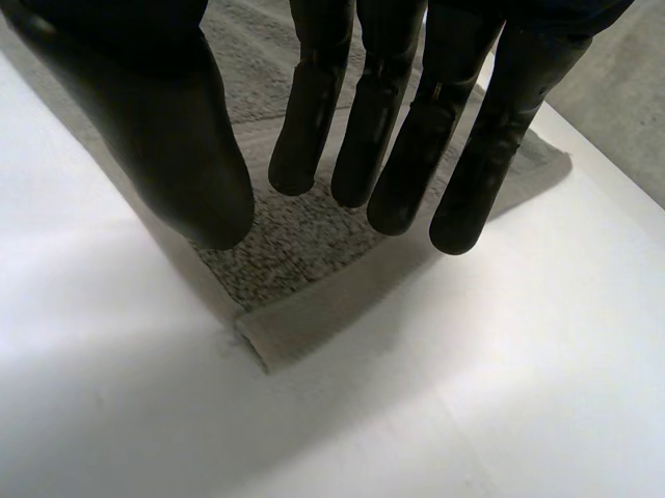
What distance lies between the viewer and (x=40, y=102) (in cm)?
23.1

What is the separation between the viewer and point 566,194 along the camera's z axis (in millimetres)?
416

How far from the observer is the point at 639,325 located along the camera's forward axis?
0.340 meters

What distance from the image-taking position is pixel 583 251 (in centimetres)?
37.0

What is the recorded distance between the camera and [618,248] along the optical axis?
39.9 cm

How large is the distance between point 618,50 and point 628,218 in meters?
0.257

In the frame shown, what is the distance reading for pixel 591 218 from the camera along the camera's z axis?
0.410 m

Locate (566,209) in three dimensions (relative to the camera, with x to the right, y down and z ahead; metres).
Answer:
(0.234, -0.036, 0.401)

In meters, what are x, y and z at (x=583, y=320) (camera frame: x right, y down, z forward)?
(0.197, 0.058, 0.315)

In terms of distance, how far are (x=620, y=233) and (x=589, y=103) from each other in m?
0.254

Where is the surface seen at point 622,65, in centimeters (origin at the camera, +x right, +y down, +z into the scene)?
(39.0, -23.9, 53.8)

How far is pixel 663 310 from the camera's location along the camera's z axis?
14.40 inches

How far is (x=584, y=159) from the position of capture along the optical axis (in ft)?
1.630

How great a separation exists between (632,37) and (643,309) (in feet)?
1.276

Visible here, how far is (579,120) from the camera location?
0.584 m
